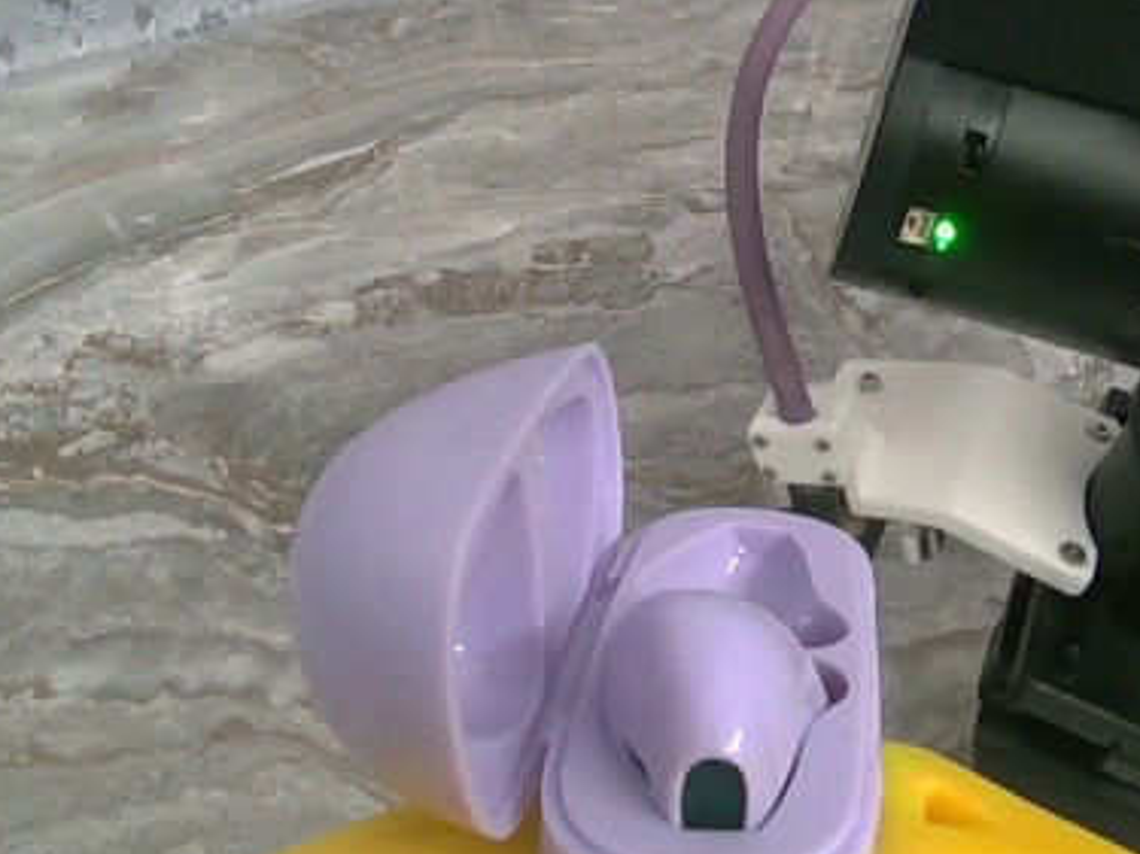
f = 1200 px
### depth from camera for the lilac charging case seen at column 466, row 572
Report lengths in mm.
66 mm.

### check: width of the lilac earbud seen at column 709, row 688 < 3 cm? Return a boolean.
True

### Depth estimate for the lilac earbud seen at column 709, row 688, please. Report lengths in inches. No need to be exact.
3 in.

